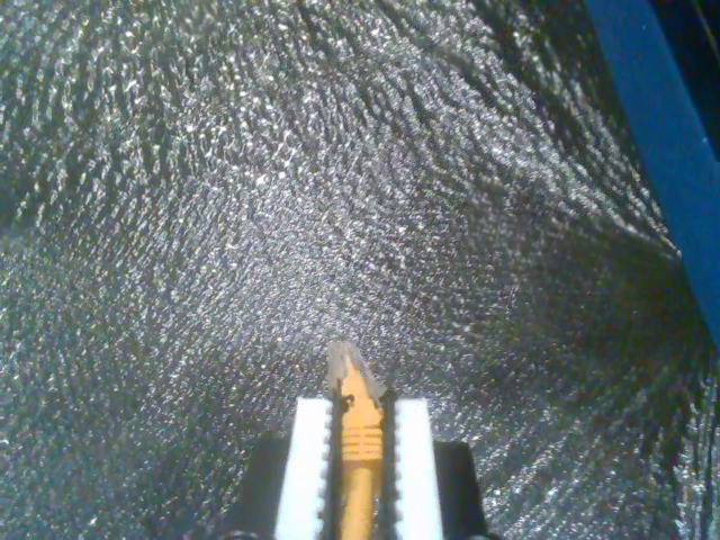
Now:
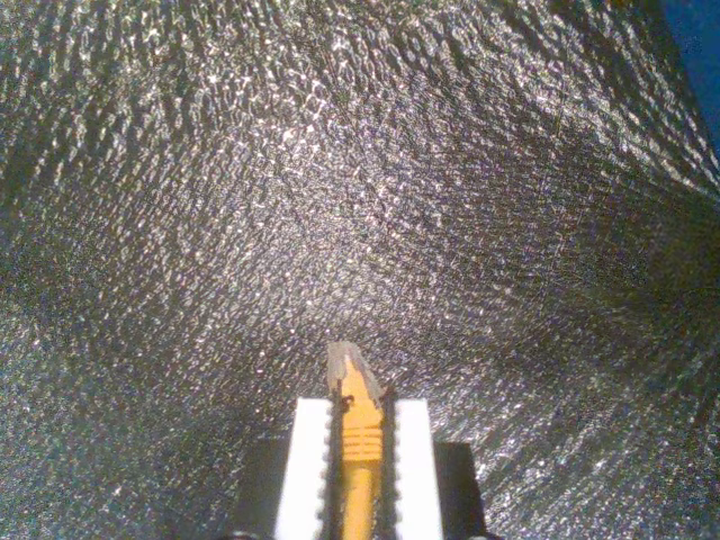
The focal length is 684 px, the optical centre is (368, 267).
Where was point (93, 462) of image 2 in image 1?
[70, 494]
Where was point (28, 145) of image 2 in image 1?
[11, 189]
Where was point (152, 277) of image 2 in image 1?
[128, 315]
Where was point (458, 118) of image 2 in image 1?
[420, 167]
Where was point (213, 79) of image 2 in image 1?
[189, 128]
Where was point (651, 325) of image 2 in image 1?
[599, 362]
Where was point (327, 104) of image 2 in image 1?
[298, 152]
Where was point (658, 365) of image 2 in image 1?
[606, 399]
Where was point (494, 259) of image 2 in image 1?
[454, 299]
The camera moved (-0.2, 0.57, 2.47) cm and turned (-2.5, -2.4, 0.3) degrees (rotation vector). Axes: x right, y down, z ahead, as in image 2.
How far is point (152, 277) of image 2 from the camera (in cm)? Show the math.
Match in image 1: (128, 315)
Lens distortion: small
Corrected for the turn = (128, 315) rotated by (2.5, 2.4, -0.3) degrees = (160, 286)
Shift in y = 286 - 277 = 9 px, too small to triangulate
Estimated depth ~ 38.2 cm
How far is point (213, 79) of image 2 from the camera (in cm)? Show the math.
Match in image 1: (189, 128)
Lens distortion: small
Corrected for the turn = (189, 128) rotated by (2.5, 2.4, -0.3) degrees = (217, 99)
Shift in y = 99 - 79 = 20 px
Pixels from centre = 99 - 267 = -168 px
Depth = (focal length * move down - pixels from centre * move ahead) / shift = (684 * 0.57 - (-168) * 2.47) / 20 = (389.88 - (-414.96)) / 20 = 804.84 / 20 = 40.2 cm
